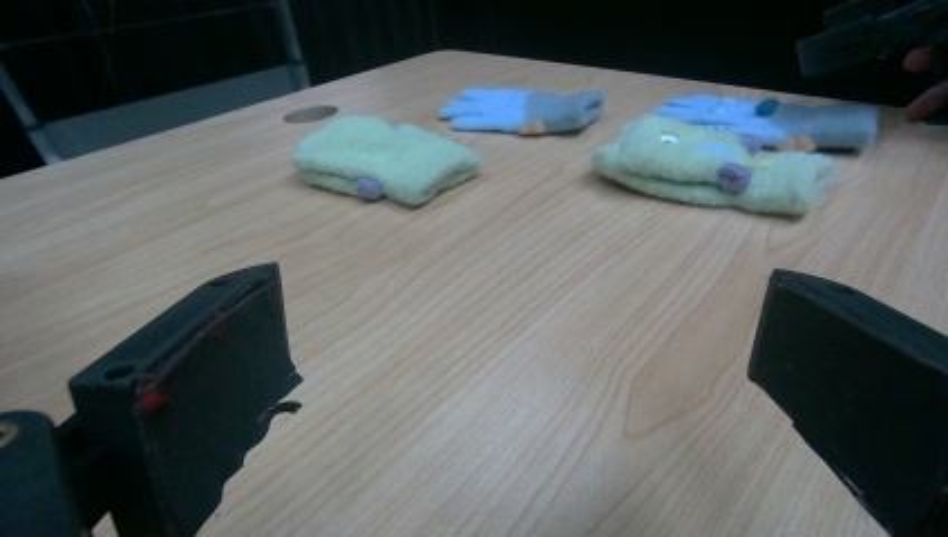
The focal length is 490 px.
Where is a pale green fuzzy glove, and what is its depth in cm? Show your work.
Position in the image: (367, 159)
Edge pixels: (300, 143), (466, 179)
Span in pixels = sqrt((466 - 300)^2 + (179 - 143)^2) = 170 px
Actual span: about 11.0 cm
Distance from the camera = focal length * actual span / span in pixels = 490 * 11.0 / 170 = 31.7 cm
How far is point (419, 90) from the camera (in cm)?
48.6
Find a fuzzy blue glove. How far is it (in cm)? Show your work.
Position in the image: (528, 112)
Edge pixels: (441, 109), (600, 112)
Span in pixels = sqrt((600 - 441)^2 + (112 - 109)^2) = 159 px
Actual span: about 12.8 cm
Distance from the camera = focal length * actual span / span in pixels = 490 * 12.8 / 159 = 39.4 cm
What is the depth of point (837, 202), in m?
0.25
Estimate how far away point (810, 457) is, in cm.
13.8
